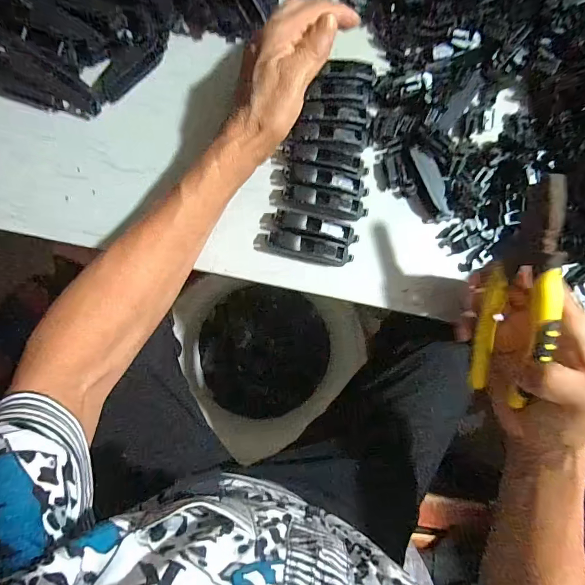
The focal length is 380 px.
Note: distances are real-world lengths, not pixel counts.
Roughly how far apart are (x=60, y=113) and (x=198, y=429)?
0.362 meters

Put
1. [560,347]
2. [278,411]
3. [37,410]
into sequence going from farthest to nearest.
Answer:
[278,411], [560,347], [37,410]

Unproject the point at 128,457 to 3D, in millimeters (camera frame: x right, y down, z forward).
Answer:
(-173, 174, 399)

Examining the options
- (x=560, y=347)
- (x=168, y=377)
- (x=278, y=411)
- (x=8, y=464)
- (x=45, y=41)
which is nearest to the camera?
(x=8, y=464)

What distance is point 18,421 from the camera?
8.17 inches

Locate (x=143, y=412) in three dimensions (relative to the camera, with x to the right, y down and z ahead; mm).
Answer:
(-166, 134, 421)

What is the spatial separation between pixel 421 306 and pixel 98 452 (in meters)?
0.346

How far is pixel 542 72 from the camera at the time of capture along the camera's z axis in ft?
1.105

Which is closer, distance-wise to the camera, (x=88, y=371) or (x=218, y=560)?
(x=218, y=560)

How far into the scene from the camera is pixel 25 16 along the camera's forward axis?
29.7cm

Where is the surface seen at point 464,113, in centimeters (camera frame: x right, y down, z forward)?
(15.6, -16.3, 34.5)

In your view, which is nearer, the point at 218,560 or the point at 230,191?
the point at 218,560

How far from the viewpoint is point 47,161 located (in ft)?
1.074

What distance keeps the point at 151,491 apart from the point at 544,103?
54.0 centimetres

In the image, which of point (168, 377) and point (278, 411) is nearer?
point (168, 377)

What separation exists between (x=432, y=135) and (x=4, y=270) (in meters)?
1.060

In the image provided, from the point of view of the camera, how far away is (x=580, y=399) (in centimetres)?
22.7

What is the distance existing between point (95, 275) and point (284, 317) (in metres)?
0.586

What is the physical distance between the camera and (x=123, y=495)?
0.386m

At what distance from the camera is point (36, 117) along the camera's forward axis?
1.083ft

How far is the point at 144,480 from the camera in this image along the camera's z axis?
403 millimetres

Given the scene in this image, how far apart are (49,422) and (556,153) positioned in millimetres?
434

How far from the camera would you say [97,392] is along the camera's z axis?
274 millimetres
